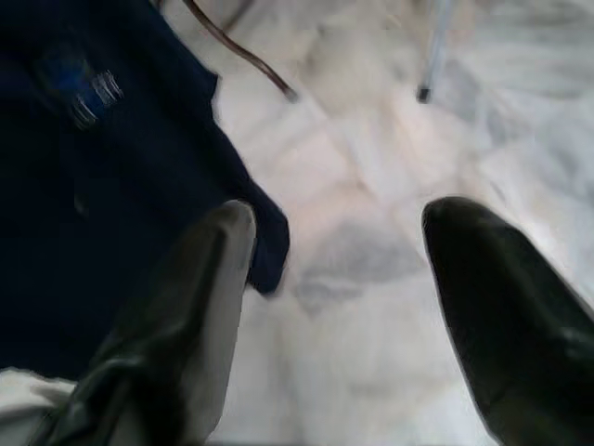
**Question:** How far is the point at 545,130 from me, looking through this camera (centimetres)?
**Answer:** 76.0 centimetres

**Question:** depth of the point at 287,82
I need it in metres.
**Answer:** 0.943 metres

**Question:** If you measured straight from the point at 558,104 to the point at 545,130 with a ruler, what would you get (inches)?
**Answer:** 2.7 inches

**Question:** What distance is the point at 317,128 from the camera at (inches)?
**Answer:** 34.0 inches

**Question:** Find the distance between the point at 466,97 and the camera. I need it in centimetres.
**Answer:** 81.7 centimetres

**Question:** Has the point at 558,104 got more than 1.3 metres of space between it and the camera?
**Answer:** nope

